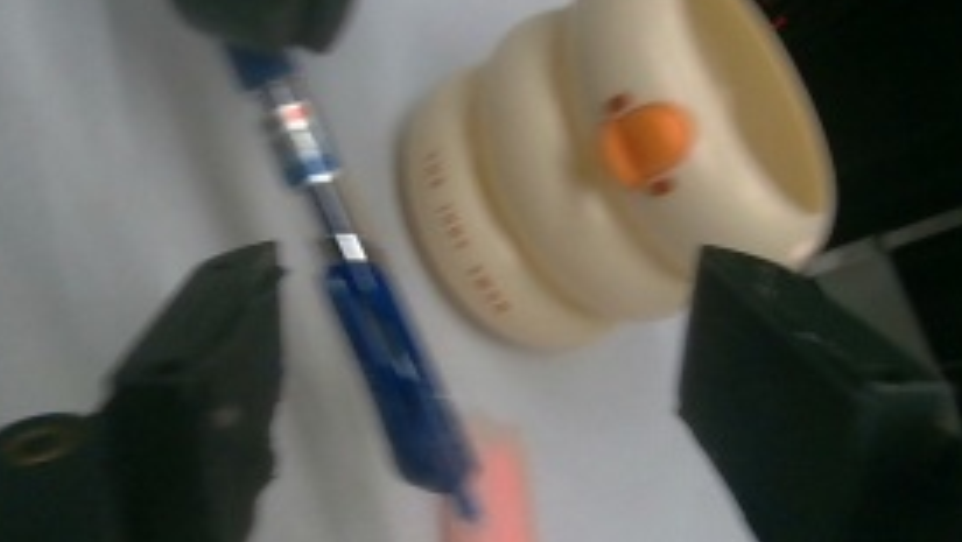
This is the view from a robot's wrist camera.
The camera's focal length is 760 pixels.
Width of the cream ringed pen holder please. In cm, please. -> 13.2
what's the real distance the cream ringed pen holder near (617, 148) to the blue pen near (421, 428)
In cm, please. -> 8.4
what is distance of the cream ringed pen holder to the camera
In cm, please. -> 18.2
